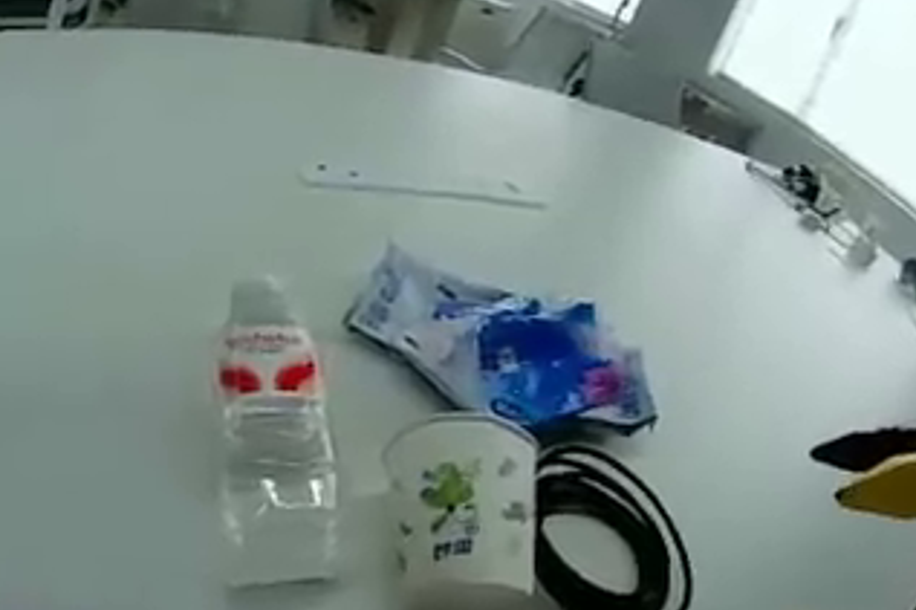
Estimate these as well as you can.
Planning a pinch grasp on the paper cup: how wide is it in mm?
63 millimeters.

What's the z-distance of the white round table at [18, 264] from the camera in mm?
339 millimeters.

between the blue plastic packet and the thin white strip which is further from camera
The thin white strip.

